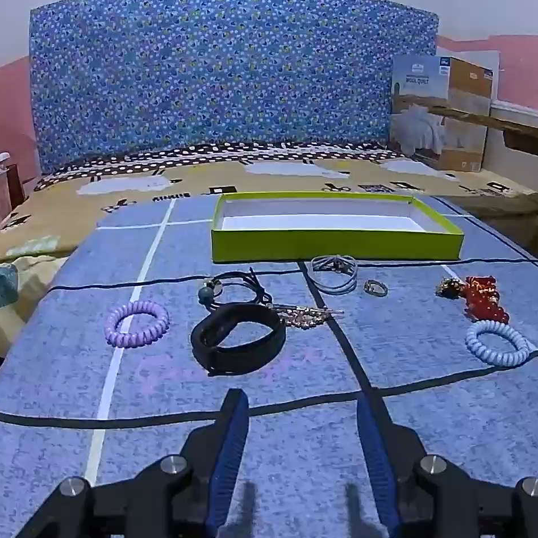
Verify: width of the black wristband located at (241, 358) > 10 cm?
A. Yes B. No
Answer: B.
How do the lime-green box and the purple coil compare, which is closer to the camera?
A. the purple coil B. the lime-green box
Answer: A.
